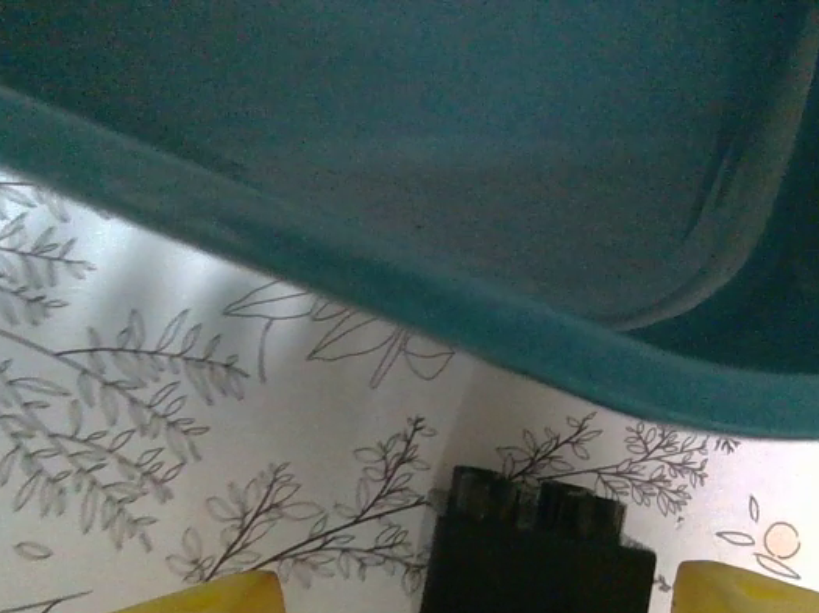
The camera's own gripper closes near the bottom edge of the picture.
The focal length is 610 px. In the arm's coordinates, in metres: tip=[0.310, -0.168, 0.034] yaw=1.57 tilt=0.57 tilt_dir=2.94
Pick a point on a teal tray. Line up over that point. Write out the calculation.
Teal tray: at (431, 142)
Spot straight below the gripper: (478, 597)
Error right in the picture ≈ -0.006 m
Error up in the picture ≈ 0.080 m
Picture right, in the arm's axes = (cos(yaw), sin(yaw)) = (cos(1.57), sin(1.57)) = (0.001, 1.000)
Picture up, in the arm's axes = (-sin(yaw), cos(yaw)) = (-1.000, 0.001)
Move = error right × picture right + error up × picture up = -0.006 × (0.001, 1.000) + 0.080 × (-1.000, 0.001) = (-0.080, -0.006) m
Target = tip + move = (0.310, -0.168) + (-0.080, -0.006) = (0.230, -0.174) m
Length of the move = √((-0.080)² + (-0.006)²) = 0.080 m
Lined up to begin with (within 0.02 m)? 0.080 ≥ 0.02, so no
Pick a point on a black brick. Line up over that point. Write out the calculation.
Black brick: at (537, 581)
Spot straight below the gripper: (478, 597)
Error right in the picture ≈ 0.007 m
Error up in the picture ≈ 0.005 m
Picture right, in the arm's axes = (cos(yaw), sin(yaw)) = (cos(1.57), sin(1.57)) = (0.001, 1.000)
Picture up, in the arm's axes = (-sin(yaw), cos(yaw)) = (-1.000, 0.001)
Move = error right × picture right + error up × picture up = 0.007 × (0.001, 1.000) + 0.005 × (-1.000, 0.001) = (-0.005, 0.007) m
Target = tip + move = (0.310, -0.168) + (-0.005, 0.007) = (0.305, -0.161) m
Length of the move = √((-0.005)² + 0.007²) = 0.009 m
Lined up to begin with (within 0.02 m)? 0.009 < 0.02, so yes
